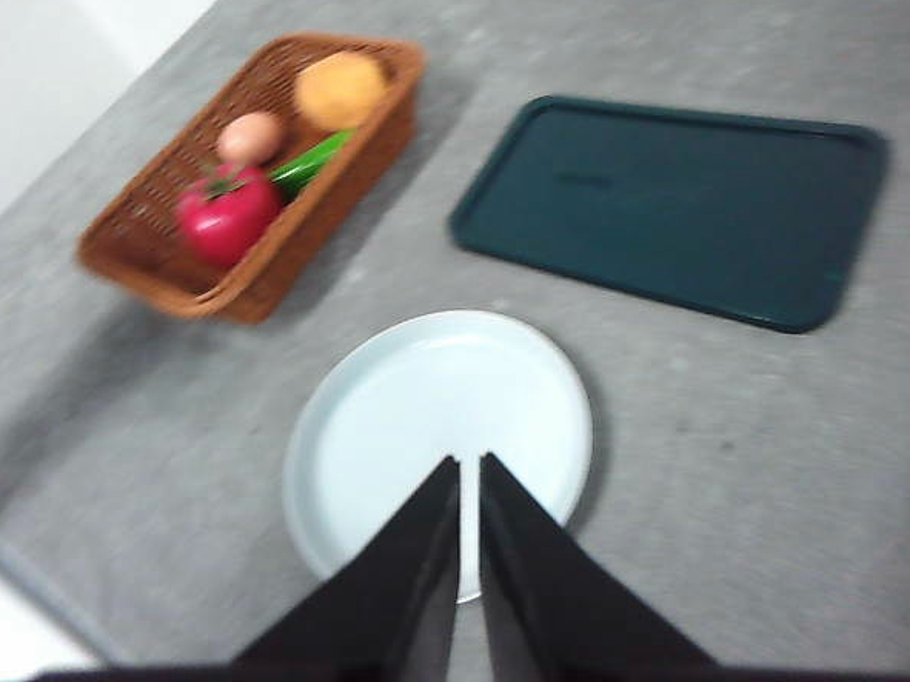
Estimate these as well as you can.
Operator: Gust hitting the dark tray at (733, 216) on its centre-facing side: would it move right or left in the photo?
Robot: right
Operator: If someone accidentally deleted half the image and the part of the dark tray at (733, 216) vanished, which half went, right or left?
Robot: right
